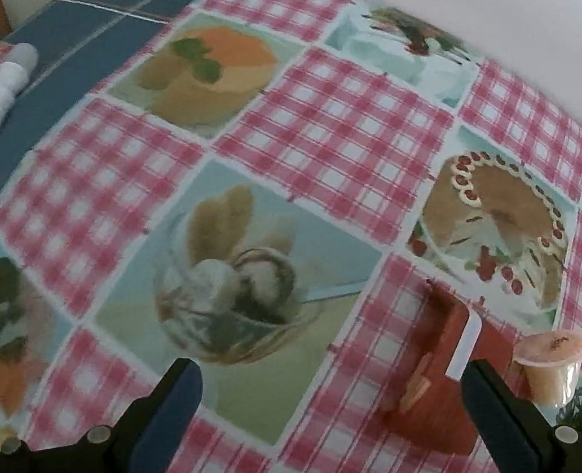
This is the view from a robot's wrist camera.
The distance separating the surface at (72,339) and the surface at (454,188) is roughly 24 centimeters.
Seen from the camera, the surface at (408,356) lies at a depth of 16 centimeters.
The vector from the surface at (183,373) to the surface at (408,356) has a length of 12 centimeters.
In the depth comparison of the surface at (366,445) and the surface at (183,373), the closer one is the surface at (183,373).
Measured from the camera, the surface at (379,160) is 21 centimeters away.
